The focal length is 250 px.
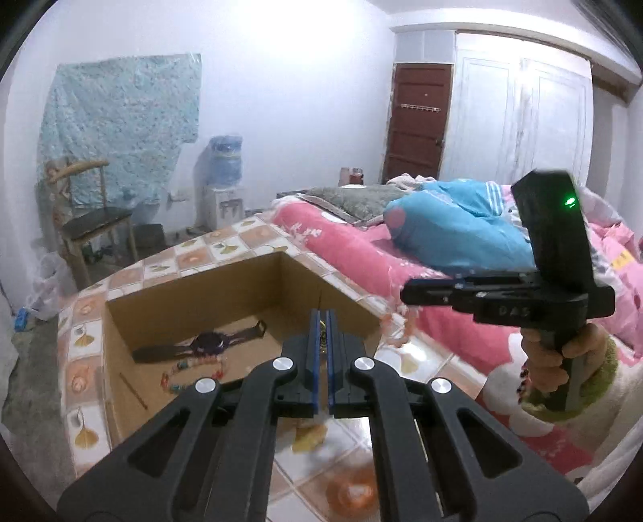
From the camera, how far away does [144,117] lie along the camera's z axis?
1170 mm

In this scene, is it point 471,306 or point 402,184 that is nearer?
point 471,306

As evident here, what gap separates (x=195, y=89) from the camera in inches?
51.84

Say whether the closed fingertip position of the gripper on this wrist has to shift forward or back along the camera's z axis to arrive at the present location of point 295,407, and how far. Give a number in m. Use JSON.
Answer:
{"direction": "back", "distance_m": 0.065}

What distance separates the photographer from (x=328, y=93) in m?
2.044

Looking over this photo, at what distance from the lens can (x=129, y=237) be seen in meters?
1.018

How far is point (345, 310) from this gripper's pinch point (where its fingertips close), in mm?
190

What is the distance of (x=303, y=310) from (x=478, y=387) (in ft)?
1.024

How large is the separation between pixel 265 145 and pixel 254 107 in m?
0.351

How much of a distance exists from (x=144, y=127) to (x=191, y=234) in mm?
923

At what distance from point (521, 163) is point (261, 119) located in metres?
2.463

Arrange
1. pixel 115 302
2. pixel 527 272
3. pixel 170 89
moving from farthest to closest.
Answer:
pixel 170 89, pixel 115 302, pixel 527 272

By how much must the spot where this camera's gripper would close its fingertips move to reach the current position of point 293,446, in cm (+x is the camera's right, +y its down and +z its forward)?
(-3.3, 18.3, 8.8)

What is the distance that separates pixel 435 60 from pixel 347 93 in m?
1.217

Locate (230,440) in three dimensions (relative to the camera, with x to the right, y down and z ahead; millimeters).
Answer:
(-23, 46, 46)

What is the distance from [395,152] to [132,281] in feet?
9.849

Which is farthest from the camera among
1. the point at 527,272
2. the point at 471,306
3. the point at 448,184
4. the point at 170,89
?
the point at 170,89

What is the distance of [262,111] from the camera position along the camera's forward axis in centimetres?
173.8

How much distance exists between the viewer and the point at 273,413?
0.201 feet

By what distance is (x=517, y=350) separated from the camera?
1.055 ft

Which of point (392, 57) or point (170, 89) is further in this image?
point (392, 57)

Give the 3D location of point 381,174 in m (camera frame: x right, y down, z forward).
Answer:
(0.751, -1.062, 3.023)

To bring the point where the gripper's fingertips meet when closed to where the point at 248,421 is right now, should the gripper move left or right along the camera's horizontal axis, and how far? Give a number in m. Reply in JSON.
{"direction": "left", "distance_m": 0.019}

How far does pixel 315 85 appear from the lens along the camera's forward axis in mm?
1918

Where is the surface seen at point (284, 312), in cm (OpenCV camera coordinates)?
(-6.8, 10.1, 42.6)

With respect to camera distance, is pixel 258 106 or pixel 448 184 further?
pixel 258 106

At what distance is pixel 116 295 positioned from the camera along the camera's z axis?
385 mm
